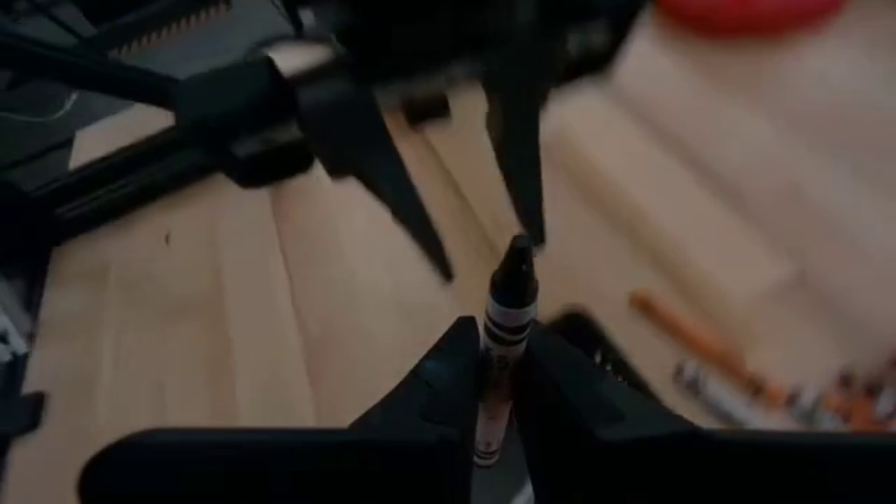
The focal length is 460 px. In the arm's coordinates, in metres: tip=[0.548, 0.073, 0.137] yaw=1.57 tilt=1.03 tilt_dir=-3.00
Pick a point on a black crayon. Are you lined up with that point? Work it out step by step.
Black crayon: at (507, 325)
Where the gripper would land if lowered straight down: (544, 465)
Error right in the image ≈ 0.005 m (measured in the arm's xy plane; from this camera angle, the point appears left of the landing spot)
Error up in the image ≈ -0.012 m (measured in the arm's xy plane; from this camera angle, the point appears above the landing spot)
Image right, in the arm's axes = (cos(yaw), sin(yaw)) = (cos(1.57), sin(1.57)) = (0.001, 1.000)
Image up, in the arm's axes = (-sin(yaw), cos(yaw)) = (-1.000, 0.001)
Move = error right × image right + error up × image up = 0.005 × (0.001, 1.000) + (-0.012) × (-1.000, 0.001) = (0.012, 0.005) m
New position = tip + move = (0.548, 0.073) + (0.012, 0.005) = (0.560, 0.078) m
Length of the move = √(0.012² + 0.005²) = 0.013 m
Lined up (within 0.02 m)? 0.013 < 0.02, so yes
